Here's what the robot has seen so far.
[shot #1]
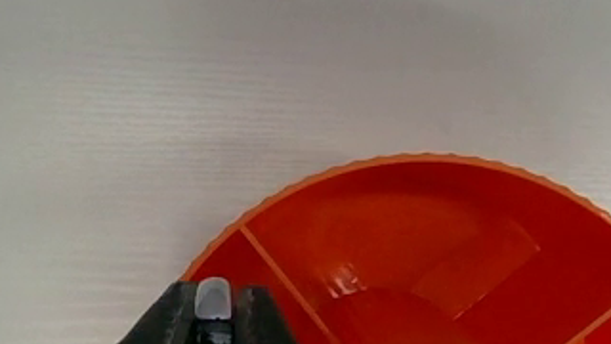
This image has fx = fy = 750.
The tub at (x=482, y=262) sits 24.2 cm from the camera.
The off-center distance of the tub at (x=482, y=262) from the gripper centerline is 8.3 cm to the right.
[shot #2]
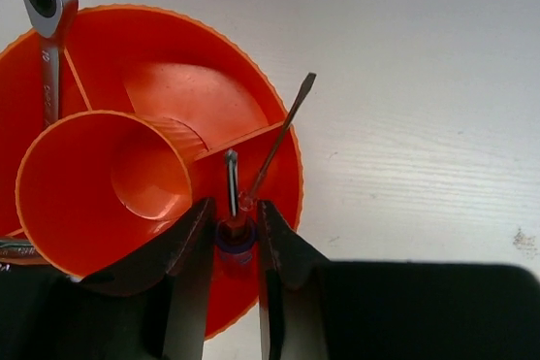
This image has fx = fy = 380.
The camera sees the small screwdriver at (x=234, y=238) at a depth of 14.2 cm.
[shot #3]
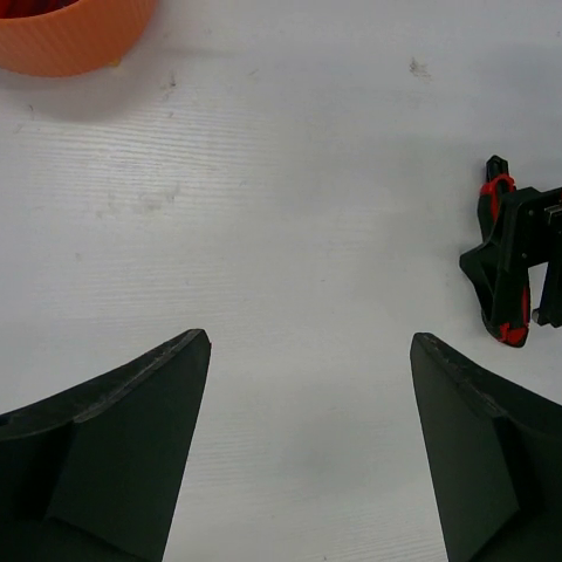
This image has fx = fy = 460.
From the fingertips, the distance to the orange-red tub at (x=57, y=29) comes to 22.8 cm.
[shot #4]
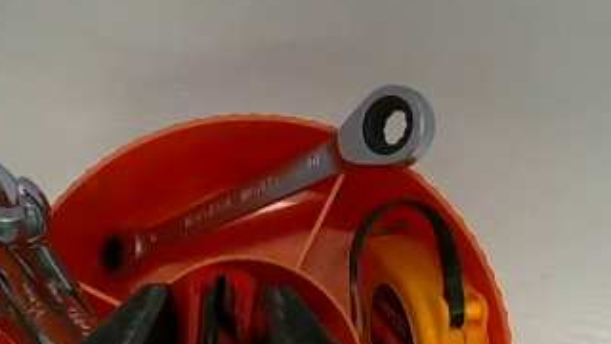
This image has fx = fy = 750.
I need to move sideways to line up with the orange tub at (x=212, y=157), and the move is 0.4 cm to the left.
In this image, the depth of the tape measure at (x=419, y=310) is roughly 21.8 cm.
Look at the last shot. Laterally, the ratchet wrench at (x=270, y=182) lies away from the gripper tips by 1.3 cm to the right.
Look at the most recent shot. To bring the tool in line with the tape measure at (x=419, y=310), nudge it right.
